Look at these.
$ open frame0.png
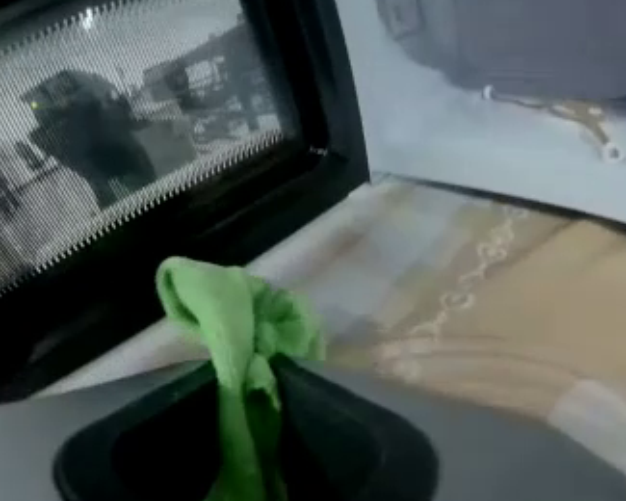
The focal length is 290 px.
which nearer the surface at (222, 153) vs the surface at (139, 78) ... The surface at (139, 78)
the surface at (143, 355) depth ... 148 mm
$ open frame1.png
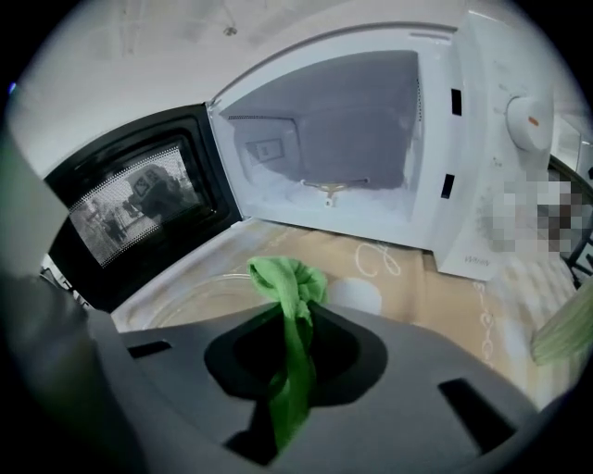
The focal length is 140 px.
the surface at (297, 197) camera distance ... 271 mm
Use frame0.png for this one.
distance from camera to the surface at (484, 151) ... 183 mm
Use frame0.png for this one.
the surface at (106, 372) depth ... 138 mm
